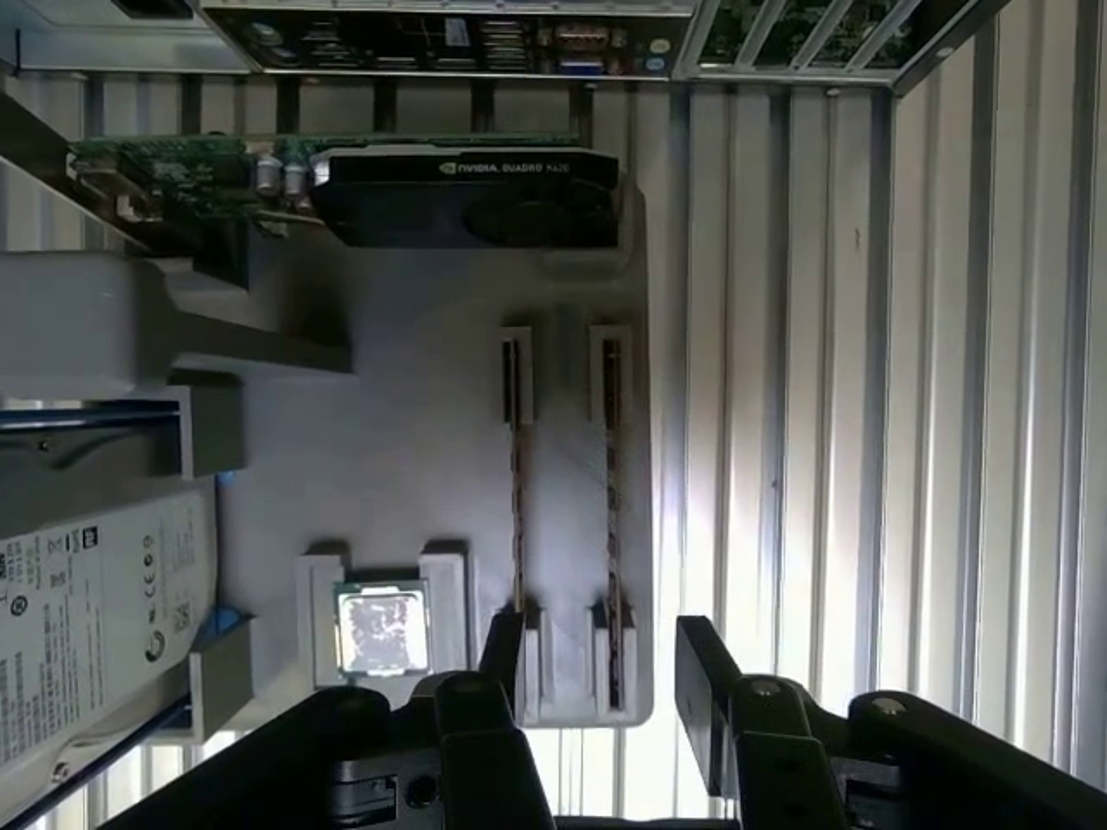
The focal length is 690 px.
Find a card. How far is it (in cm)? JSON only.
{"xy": [469, 192], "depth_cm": 19.6}
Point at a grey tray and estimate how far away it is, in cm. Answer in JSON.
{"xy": [417, 398], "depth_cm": 26.6}
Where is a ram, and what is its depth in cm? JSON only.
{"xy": [609, 502], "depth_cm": 26.8}
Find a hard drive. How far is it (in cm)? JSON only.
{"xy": [87, 590], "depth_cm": 19.7}
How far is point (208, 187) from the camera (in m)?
0.214
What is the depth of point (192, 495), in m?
0.249
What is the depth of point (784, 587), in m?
0.276
